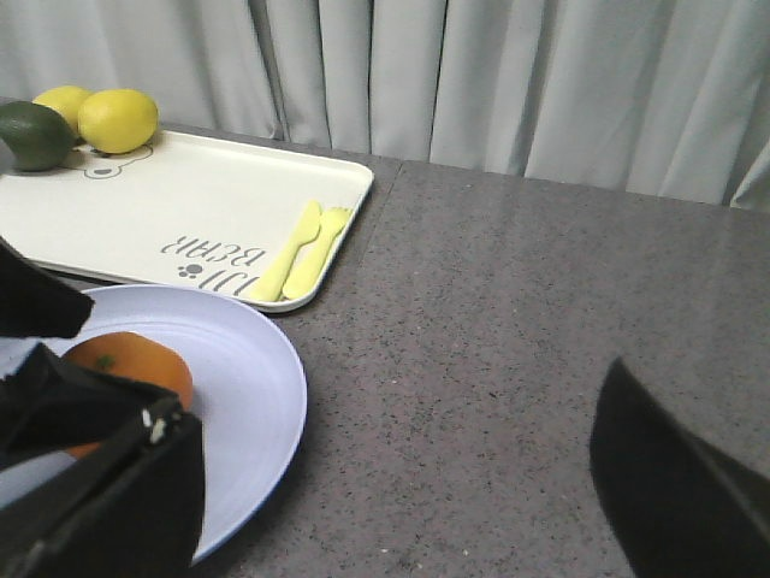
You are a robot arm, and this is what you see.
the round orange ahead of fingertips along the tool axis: 0.189 metres
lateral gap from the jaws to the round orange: left by 0.143 metres
